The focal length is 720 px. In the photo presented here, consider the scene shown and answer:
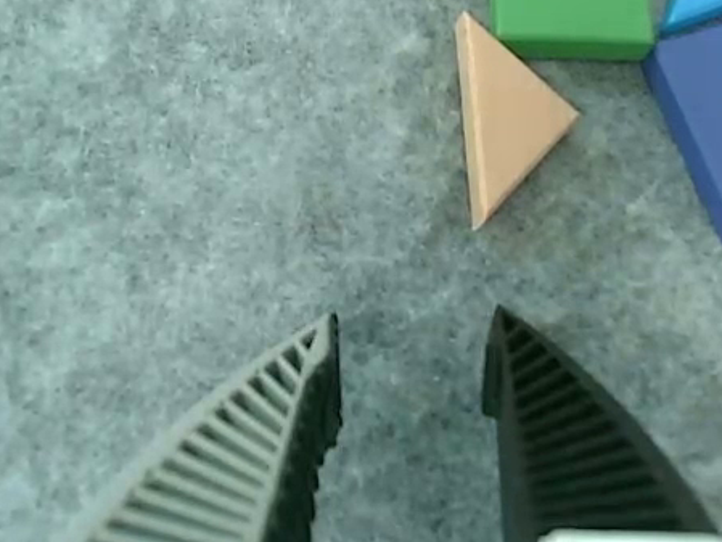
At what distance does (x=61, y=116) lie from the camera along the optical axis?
158 millimetres

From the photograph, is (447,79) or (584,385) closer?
(584,385)

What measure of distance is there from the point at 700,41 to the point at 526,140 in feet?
0.158

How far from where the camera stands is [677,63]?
15.5 cm

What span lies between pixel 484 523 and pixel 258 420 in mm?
60

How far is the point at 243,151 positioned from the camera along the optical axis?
0.515 ft

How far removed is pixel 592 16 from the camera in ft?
0.507

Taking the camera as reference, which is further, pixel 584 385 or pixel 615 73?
pixel 615 73

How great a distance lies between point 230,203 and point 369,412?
0.052m

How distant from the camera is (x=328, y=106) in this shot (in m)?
0.160

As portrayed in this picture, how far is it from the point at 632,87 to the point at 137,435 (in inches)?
5.10

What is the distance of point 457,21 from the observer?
165mm

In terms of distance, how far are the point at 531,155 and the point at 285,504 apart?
0.089 meters

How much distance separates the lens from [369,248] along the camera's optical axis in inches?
6.04

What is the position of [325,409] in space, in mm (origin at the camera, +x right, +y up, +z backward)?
(-6, -22, -117)

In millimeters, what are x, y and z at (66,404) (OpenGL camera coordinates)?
(-56, -25, -145)

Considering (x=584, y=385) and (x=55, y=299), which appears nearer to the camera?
(x=584, y=385)

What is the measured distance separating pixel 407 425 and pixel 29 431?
7.2cm

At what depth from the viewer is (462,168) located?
15.7 cm

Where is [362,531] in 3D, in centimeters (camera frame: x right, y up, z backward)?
(0.0, -5.0, -14.3)

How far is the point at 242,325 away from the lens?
15.0 centimetres
